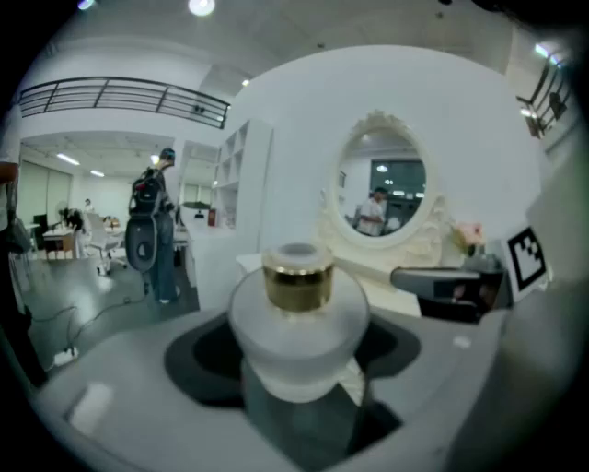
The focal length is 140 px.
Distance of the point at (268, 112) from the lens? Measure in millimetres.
About 1291 millimetres.
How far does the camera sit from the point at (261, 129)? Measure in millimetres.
About 1126 millimetres.
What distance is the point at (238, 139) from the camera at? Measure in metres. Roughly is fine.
About 1.22 metres.
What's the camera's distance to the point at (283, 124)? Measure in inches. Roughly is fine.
About 43 inches.
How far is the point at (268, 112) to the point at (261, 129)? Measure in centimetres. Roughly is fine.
About 46 centimetres.
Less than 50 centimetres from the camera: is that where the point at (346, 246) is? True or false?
False.
